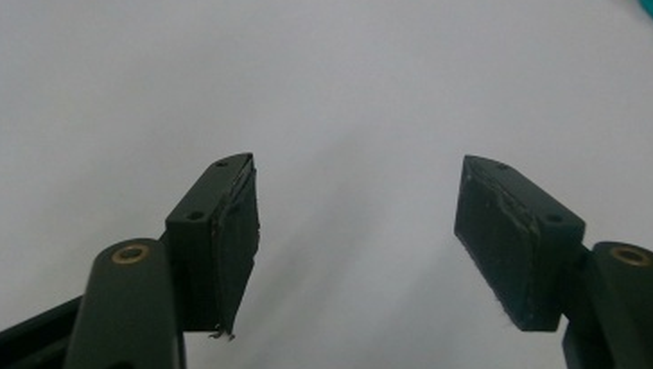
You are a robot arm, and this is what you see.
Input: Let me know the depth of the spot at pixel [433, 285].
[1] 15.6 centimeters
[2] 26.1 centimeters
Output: [1] 15.6 centimeters
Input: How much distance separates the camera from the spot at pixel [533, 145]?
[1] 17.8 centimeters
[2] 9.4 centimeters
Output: [1] 17.8 centimeters
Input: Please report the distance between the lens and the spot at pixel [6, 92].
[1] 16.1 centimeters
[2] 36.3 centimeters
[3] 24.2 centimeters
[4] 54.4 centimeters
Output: [1] 16.1 centimeters
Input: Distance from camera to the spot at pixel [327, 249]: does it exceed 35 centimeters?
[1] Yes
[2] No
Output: [2] No
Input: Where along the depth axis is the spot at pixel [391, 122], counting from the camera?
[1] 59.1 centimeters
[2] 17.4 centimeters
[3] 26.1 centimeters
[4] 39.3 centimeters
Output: [2] 17.4 centimeters
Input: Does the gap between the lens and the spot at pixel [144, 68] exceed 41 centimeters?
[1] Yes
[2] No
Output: [2] No
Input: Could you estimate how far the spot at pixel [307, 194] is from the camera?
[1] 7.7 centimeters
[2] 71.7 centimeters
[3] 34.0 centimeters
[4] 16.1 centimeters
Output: [4] 16.1 centimeters
